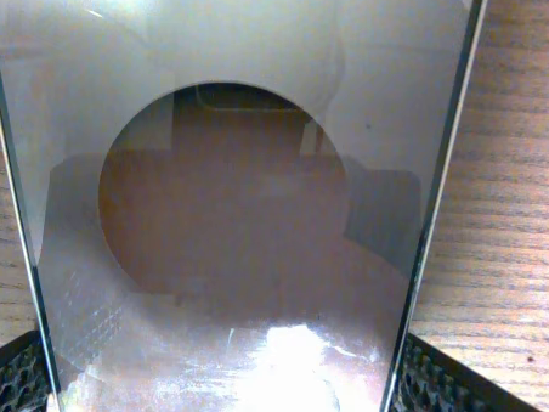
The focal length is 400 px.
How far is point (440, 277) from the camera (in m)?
0.089
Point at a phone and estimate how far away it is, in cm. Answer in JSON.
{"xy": [227, 124], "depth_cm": 7.4}
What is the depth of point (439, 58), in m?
0.070
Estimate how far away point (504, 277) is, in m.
0.090
